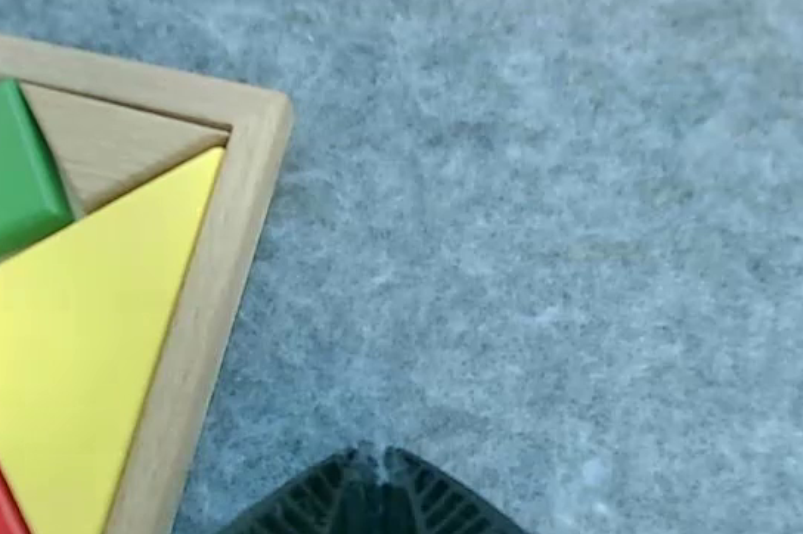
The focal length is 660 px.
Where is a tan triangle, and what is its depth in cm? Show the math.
Location: (112, 148)
Endpoints: (102, 204), (124, 107)
Size in pixels = √((124 - 102)² + (204 - 107)²) = 99 px
Physical size ≈ 2.2 cm
Distance = focal length × physical size / size in pixels = 660 × 2.2 / 99 = 14.7 cm
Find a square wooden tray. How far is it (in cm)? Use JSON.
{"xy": [253, 115], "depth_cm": 14.3}
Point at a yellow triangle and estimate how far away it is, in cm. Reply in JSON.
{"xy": [53, 337], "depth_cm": 13.3}
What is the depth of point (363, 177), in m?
0.149
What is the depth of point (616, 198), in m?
0.147
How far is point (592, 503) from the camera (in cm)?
13.4
